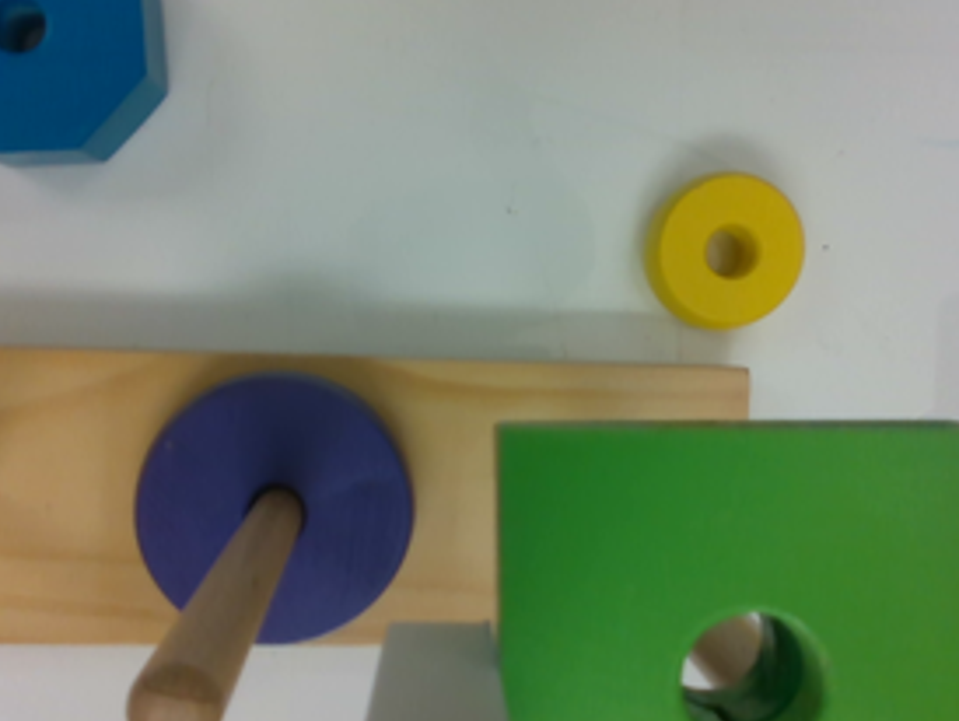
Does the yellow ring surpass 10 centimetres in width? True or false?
false
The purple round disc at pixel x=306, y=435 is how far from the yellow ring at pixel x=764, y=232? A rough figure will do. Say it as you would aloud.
fifteen centimetres
